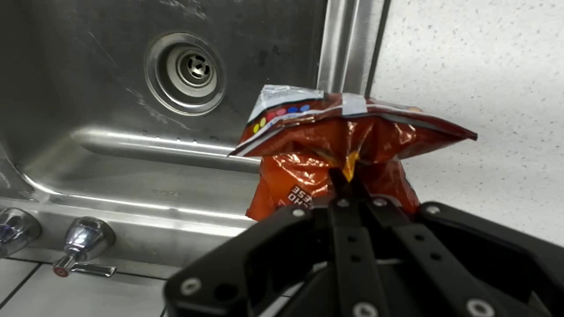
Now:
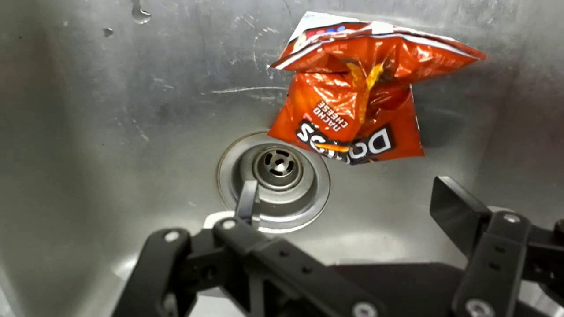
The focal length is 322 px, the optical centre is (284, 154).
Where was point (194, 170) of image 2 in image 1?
[128, 62]
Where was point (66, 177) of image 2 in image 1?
[34, 57]
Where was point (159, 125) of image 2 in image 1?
[101, 25]
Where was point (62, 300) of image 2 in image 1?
[33, 143]
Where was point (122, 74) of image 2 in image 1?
out of view
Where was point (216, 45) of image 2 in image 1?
out of view
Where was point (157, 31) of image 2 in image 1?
out of view
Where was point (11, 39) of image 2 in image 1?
out of view
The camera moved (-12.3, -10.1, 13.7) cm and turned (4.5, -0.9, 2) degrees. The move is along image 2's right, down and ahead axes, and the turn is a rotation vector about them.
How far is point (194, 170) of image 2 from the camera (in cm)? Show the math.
Same point in image 1: (128, 62)
Lens distortion: small
Corrected for the turn = (128, 62) rotated by (-4.5, 0.9, -2) degrees = (134, 95)
Parallax in y = 95 - 170 = -75 px
Pixels from centre = 95 - 154 = -59 px
Depth = (focal length * move down - pixels from centre * move ahead) / parallax = (322 * (-10.1) - (-59) * 13.7) / (-75) = (-3252.2 - (-808.3)) / (-75) = -2443.9 / (-75) = 32.6 cm
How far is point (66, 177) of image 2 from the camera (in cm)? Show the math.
Same point in image 1: (34, 57)
Lens distortion: small
Corrected for the turn = (34, 57) rotated by (-4.5, 0.9, -2) degrees = (44, 93)
Parallax in y = 93 - 177 = -84 px
Pixels from centre = 93 - 154 = -61 px
Depth = (focal length * move down - pixels from centre * move ahead) / parallax = (322 * (-10.1) - (-61) * 13.7) / (-84) = (-3252.2 - (-835.7)) / (-84) = -2416.5 / (-84) = 28.8 cm
